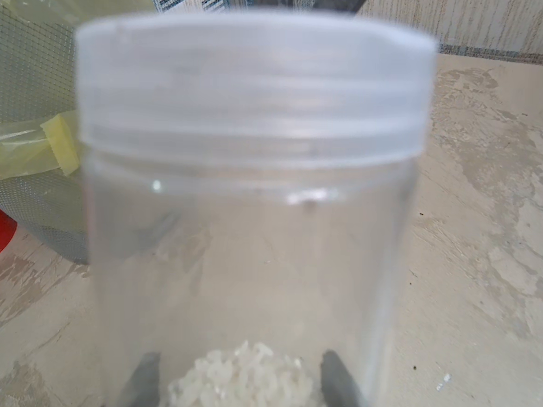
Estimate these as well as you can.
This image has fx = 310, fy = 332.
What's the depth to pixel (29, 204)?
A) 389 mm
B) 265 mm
B
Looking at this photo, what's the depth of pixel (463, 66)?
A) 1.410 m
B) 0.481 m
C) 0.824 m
B
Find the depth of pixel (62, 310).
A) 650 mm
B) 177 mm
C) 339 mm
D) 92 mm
C
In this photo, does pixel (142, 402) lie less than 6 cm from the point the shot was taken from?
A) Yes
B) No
B
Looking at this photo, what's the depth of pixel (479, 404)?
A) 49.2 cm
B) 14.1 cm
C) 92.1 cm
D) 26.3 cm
D
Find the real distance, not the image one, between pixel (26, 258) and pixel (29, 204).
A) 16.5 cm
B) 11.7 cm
A
